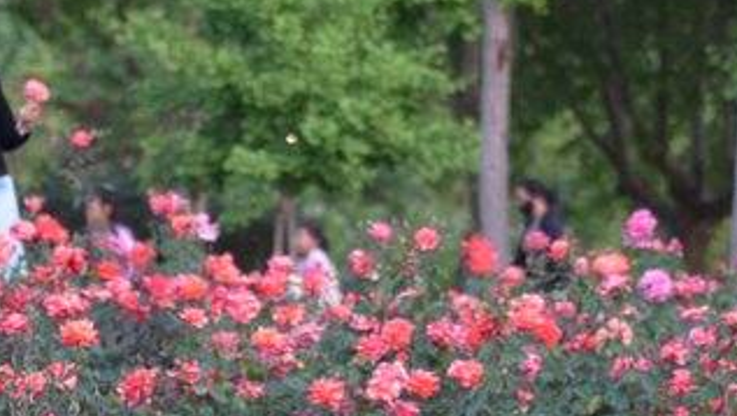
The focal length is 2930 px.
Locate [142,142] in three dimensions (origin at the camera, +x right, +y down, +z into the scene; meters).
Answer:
(-2.16, -0.62, 28.03)

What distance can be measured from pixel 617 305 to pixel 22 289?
2.10 meters

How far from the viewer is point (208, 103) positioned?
26.8m

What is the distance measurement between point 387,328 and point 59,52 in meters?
27.0

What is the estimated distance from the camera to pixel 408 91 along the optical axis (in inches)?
1091

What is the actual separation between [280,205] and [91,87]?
4.62m

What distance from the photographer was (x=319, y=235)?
18244mm

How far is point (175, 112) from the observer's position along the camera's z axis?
2862 cm

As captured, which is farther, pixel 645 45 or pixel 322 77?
pixel 645 45

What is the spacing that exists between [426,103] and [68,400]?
22.3 meters

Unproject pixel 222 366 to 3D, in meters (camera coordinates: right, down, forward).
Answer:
(-0.44, 0.48, 8.88)

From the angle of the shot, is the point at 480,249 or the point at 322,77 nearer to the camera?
the point at 480,249

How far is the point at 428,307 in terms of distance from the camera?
10220mm

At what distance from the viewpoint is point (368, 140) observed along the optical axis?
27234 mm

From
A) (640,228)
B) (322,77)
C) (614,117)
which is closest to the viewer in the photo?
(640,228)

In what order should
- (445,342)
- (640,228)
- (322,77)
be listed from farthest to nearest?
(322,77) → (640,228) → (445,342)

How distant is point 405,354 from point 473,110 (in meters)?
24.4

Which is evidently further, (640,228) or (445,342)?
(640,228)

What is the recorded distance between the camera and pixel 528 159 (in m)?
39.6

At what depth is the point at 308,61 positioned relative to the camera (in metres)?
26.3

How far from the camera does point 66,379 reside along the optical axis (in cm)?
825

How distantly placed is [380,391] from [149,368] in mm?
1168

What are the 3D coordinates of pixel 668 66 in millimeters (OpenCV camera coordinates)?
(3604, -1704, 35121)
